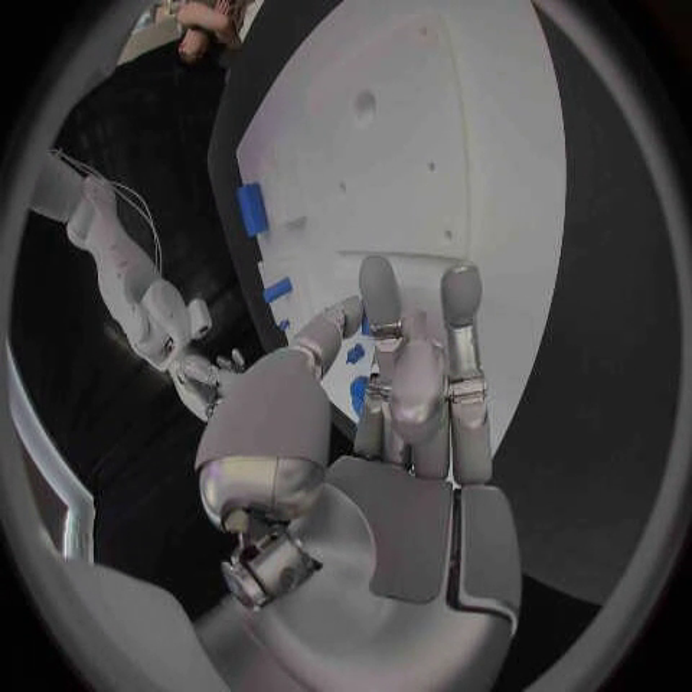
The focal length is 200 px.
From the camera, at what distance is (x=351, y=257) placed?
0.158m

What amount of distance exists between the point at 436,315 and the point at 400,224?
53 millimetres

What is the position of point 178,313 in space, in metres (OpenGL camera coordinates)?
(-0.274, 0.043, -0.242)

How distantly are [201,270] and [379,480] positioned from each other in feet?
4.013

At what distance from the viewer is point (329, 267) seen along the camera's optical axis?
0.603 feet

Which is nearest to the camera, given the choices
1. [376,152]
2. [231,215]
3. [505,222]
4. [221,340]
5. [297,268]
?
[505,222]

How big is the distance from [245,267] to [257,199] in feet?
0.769

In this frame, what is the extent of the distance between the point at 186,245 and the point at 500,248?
119.5 centimetres

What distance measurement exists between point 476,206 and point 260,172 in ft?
0.819

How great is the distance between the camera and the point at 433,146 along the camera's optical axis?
76 mm

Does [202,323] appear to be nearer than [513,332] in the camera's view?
No

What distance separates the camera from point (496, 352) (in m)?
0.103

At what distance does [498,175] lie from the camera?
64 mm

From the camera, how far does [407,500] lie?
6.4 centimetres

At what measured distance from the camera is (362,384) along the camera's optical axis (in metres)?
0.222

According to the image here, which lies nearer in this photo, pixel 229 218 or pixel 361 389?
pixel 361 389

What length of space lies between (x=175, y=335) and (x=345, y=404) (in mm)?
291

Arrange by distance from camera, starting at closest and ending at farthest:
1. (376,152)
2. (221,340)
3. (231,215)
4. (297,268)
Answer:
(376,152)
(297,268)
(231,215)
(221,340)

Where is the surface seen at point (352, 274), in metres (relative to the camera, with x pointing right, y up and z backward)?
(0.003, 0.050, -0.165)

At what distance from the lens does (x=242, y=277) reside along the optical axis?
1.553 ft

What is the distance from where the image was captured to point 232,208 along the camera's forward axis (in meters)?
0.335

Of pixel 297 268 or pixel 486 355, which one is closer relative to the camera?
pixel 486 355

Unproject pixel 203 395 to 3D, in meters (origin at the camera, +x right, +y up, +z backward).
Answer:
(-0.235, -0.063, -0.263)
